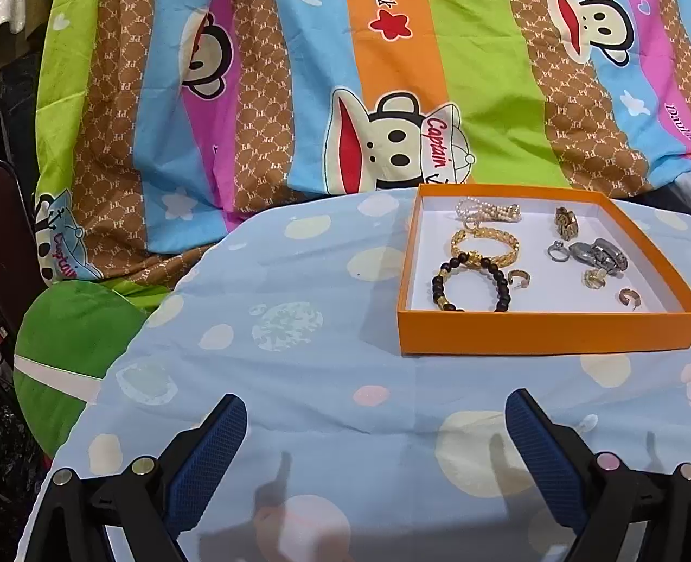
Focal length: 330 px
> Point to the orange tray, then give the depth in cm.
(547,332), 15 cm
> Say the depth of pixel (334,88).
42 cm.
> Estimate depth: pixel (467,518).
11 cm.
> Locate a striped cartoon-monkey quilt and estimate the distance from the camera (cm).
(428,81), 42 cm
